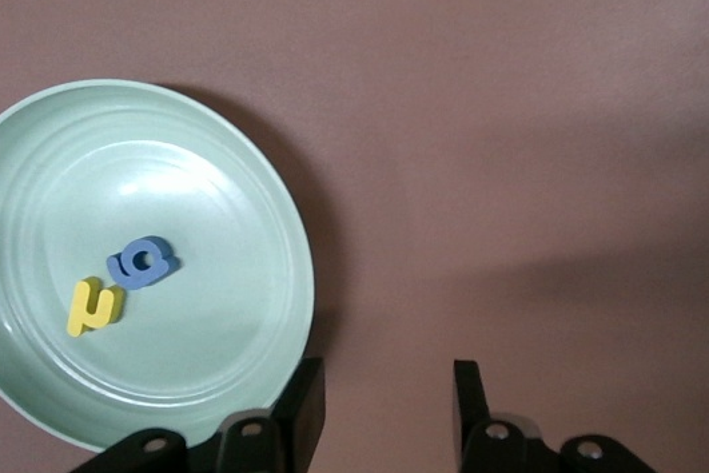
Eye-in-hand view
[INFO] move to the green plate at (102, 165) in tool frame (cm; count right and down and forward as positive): [-16, -7, 12]
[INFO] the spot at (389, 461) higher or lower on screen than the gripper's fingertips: lower
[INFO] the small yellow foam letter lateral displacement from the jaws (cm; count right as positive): -17
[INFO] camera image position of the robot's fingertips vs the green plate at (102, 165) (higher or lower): lower
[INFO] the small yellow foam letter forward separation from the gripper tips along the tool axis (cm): 12
